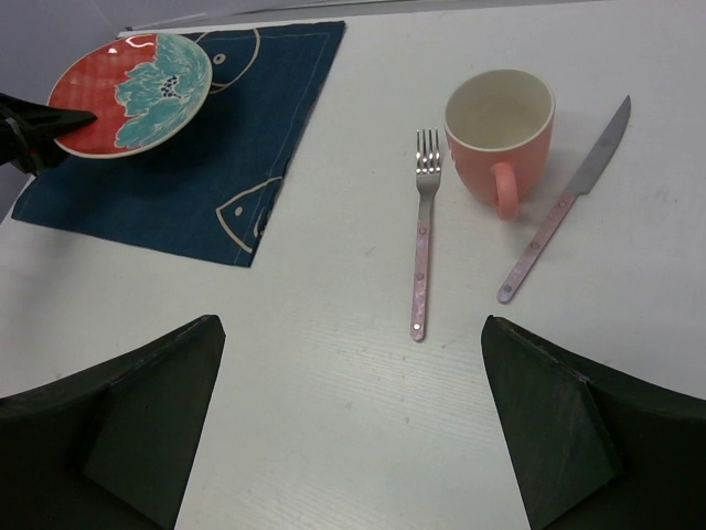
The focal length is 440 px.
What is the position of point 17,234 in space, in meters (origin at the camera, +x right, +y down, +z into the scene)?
(-0.497, -0.043, 0.643)

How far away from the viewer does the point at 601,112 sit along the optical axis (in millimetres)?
409

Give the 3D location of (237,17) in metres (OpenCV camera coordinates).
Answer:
(-0.178, -0.393, 0.689)

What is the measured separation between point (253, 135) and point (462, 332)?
36.1 cm

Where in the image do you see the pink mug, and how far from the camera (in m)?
[500,127], 0.368 m

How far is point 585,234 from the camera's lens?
0.369 meters

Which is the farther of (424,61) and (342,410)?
(424,61)

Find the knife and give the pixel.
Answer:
(568, 199)

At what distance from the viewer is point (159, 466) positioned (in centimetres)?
10.2

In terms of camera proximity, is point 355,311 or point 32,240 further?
point 32,240

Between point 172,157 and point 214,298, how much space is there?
0.235 meters

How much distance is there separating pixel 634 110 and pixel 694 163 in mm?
73

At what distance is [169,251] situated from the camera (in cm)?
52.0

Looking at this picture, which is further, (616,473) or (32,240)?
(32,240)

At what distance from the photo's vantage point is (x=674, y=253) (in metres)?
0.340

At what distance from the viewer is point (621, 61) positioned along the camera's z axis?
42.4cm

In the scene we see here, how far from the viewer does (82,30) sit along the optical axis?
2.501 feet

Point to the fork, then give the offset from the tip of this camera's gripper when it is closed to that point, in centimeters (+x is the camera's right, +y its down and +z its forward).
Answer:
(421, 237), offset (6.9, -4.5, 26.3)

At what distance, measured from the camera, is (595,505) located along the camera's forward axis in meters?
0.078

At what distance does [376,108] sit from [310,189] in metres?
0.123
